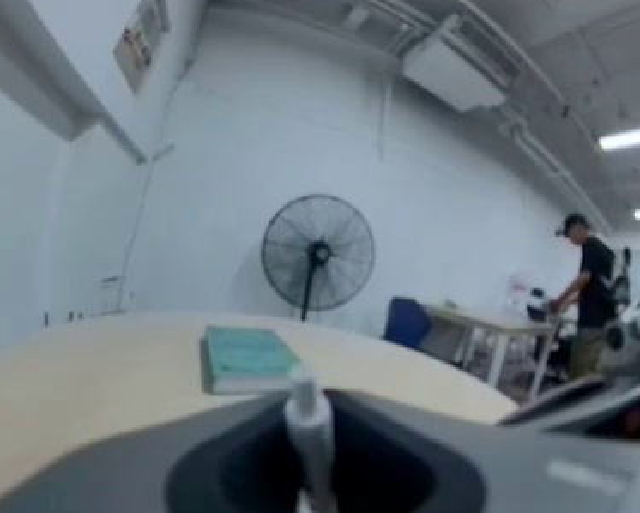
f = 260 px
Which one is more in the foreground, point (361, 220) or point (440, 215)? point (361, 220)
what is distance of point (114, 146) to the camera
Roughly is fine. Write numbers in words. one hundred six centimetres
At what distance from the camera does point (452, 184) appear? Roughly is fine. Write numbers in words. two hundred fifty centimetres
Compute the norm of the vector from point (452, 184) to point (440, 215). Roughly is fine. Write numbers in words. forty centimetres
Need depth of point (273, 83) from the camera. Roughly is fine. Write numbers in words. one hundred eighty-three centimetres
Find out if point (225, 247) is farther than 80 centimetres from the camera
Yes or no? yes
